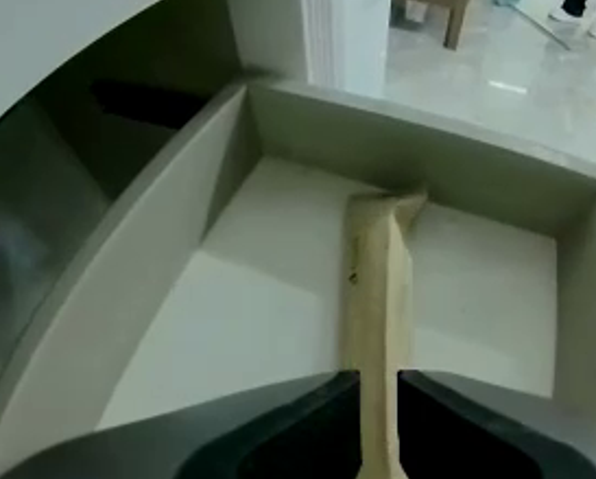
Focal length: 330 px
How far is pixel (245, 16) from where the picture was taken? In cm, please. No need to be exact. About 17 cm.
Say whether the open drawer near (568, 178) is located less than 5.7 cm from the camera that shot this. No.
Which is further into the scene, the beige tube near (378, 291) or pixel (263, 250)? Pixel (263, 250).
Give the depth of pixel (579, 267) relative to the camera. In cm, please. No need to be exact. About 13 cm.
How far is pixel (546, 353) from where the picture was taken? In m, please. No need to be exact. About 0.14 m.
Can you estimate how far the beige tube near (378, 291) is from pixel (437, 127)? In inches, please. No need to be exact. About 3 in.
